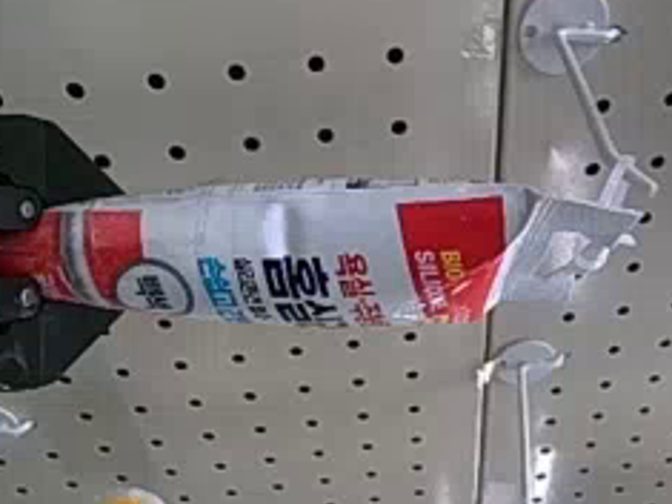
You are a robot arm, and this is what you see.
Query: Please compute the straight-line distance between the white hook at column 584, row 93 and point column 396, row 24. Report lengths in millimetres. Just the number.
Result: 72
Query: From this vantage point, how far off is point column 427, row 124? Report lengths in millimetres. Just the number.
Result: 244
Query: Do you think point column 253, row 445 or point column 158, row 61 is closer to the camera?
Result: point column 158, row 61
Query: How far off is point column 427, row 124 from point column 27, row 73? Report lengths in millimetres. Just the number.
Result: 147
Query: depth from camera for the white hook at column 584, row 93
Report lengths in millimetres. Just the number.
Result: 188
